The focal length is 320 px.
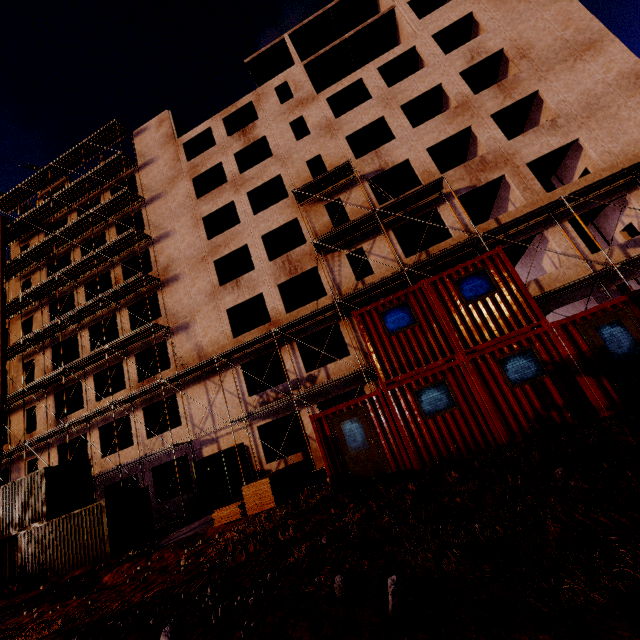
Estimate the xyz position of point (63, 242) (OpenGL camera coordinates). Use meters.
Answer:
(-22.41, 6.77, -27.95)

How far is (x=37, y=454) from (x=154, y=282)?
13.9 metres

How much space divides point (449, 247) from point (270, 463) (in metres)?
16.0

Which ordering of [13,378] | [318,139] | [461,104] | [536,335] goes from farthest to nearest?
1. [13,378]
2. [318,139]
3. [461,104]
4. [536,335]

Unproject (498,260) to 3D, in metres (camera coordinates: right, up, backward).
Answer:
(5.34, 1.78, -9.57)

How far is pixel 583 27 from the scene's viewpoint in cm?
1867

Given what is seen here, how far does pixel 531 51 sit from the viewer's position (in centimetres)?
1933

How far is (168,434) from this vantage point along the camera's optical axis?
20969mm

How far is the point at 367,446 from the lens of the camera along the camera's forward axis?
9523mm

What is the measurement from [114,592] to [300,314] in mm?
14431

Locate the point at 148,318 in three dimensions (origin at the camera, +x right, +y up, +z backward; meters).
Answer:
(-14.44, 0.13, -26.94)

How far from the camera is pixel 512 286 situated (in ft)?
30.5

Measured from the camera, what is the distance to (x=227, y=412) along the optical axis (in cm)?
1808

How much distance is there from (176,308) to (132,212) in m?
8.41

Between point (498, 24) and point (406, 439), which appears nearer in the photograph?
point (406, 439)

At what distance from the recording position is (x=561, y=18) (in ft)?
63.1

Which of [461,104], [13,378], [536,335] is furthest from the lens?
[13,378]

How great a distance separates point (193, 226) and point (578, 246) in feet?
80.3

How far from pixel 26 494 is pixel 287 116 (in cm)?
2860

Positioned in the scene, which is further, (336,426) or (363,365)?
(363,365)

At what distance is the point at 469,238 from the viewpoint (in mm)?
17641

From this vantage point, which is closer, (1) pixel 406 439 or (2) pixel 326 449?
(1) pixel 406 439

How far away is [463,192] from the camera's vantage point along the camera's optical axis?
733 inches
